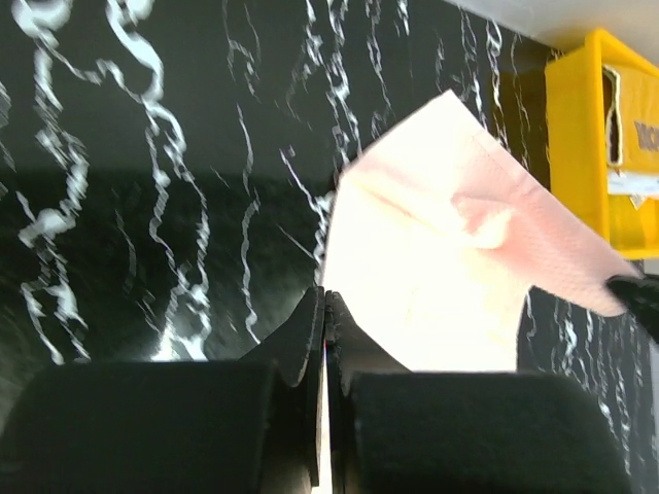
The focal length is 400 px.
(1) Identify whichever of the surface at (x=380, y=314) and the surface at (x=633, y=377) lies farther from the camera.
Solution: I'd go with the surface at (x=633, y=377).
(2) what depth is the surface at (x=593, y=303) at
Solution: Its depth is about 28.6 centimeters.
(3) Depth estimate for the surface at (x=348, y=98), please.
Solution: About 30.1 centimeters from the camera.
(4) Please tell me the depth of the surface at (x=386, y=130) as seen from the camera.
Solution: Roughly 32.2 centimeters.
(5) Tell me if the surface at (x=120, y=121) is nearer to the camera than 10 centimeters. (yes/no)
Solution: No
